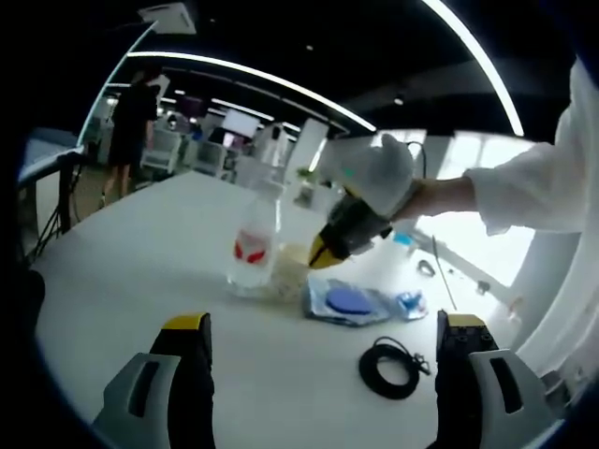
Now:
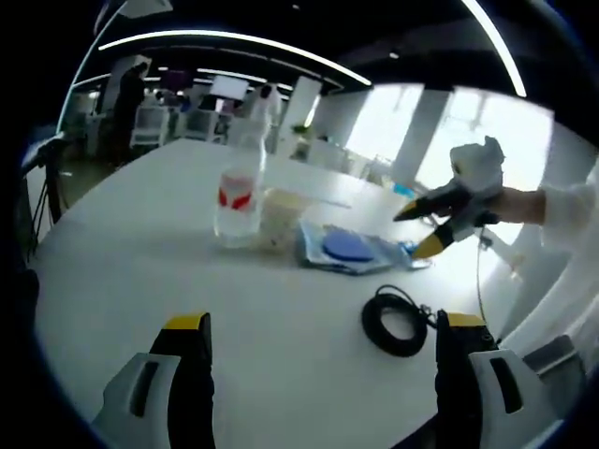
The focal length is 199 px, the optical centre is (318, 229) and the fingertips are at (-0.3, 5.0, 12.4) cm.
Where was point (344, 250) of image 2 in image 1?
[346, 303]
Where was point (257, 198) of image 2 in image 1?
[270, 255]
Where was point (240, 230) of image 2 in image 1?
[251, 282]
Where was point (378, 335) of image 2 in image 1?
[374, 381]
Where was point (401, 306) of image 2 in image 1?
[397, 355]
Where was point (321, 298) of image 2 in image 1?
[323, 348]
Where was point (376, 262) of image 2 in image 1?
[375, 315]
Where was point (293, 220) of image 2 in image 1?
[301, 275]
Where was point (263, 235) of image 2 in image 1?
[272, 287]
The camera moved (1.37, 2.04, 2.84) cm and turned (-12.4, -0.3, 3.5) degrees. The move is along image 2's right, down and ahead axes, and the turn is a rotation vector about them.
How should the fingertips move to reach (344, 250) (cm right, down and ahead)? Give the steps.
Match in image 1: (346, 303)
Lens distortion: small
Without the rotation = (346, 303) rotated by (12.4, 0.3, -3.5) degrees = (349, 255)
Shift in x = 349 - 344 = 5 px, too small to triangulate
Depth by eye ≈ 35.6 cm
Right of the camera ≈ 4.8 cm
Down from the camera ≈ 3.7 cm
Offset = (right, down, depth) - fingertips = (4.8, 3.7, 35.6) - (-0.3, 5.0, 12.4) = (5.1, -1.3, 23.2) cm
Between the fingers? no
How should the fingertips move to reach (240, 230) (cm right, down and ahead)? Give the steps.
Match in image 1: (251, 282)
Lens distortion: too large to triangulate
Depth by eye ≈ 25.9 cm
Right of the camera ≈ -10.8 cm
Down from the camera ≈ 0.1 cm
Offset = (right, down, depth) - fingertips = (-10.8, 0.1, 25.9) - (-0.3, 5.0, 12.4) = (-10.5, -4.9, 13.5) cm
Between the fingers? no
